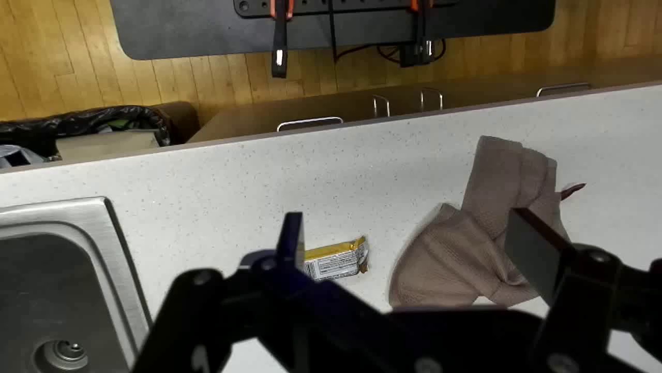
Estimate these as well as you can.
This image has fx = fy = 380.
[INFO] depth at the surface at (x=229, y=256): 50.5 cm
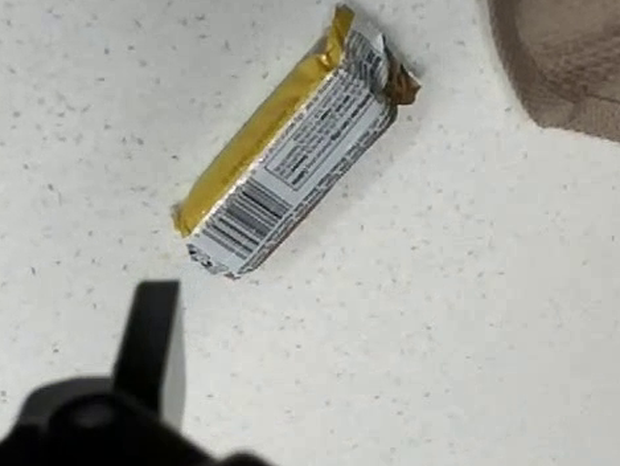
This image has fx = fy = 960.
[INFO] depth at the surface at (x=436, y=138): 44.5 cm
